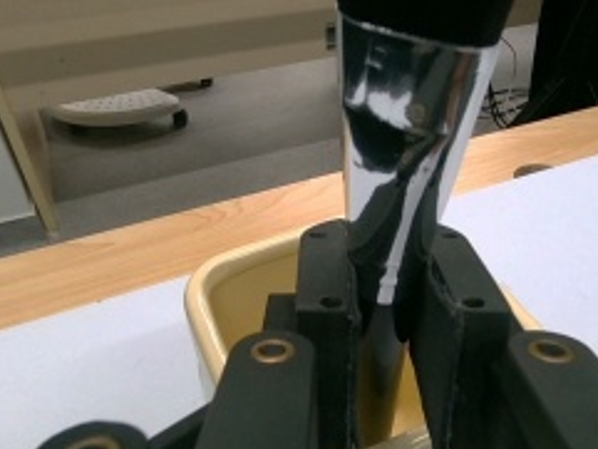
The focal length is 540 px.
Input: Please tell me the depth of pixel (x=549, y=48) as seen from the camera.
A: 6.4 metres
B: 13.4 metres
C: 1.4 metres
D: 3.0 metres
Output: C: 1.4 metres
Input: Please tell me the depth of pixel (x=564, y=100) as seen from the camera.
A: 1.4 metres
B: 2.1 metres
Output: A: 1.4 metres
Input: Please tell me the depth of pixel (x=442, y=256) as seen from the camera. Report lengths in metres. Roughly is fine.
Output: 0.1 metres
